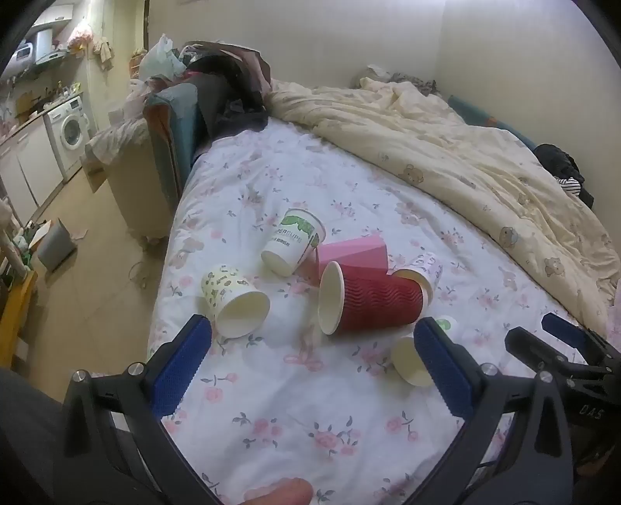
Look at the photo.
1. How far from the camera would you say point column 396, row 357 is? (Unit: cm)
25.8 centimetres
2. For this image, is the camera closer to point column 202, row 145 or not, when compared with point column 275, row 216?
no
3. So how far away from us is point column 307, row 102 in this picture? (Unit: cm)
77.0 centimetres
